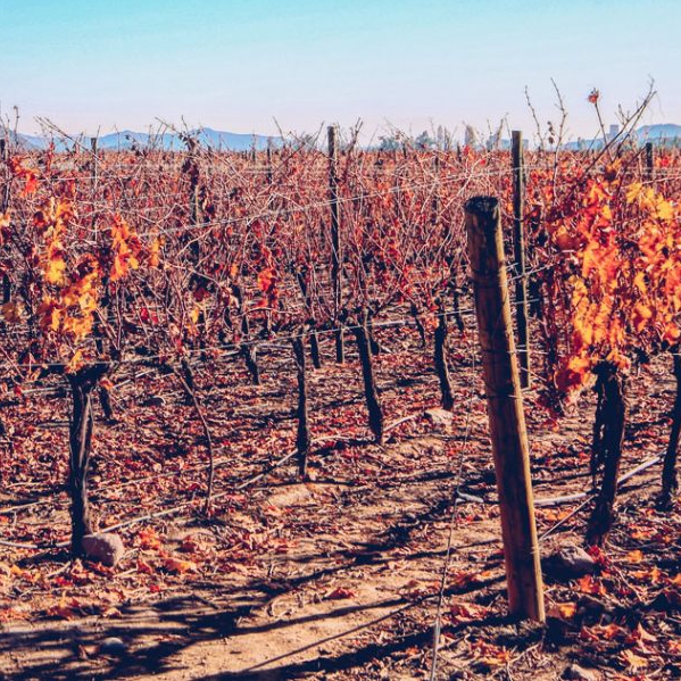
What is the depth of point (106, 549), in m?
4.52
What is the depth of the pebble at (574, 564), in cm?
413.3
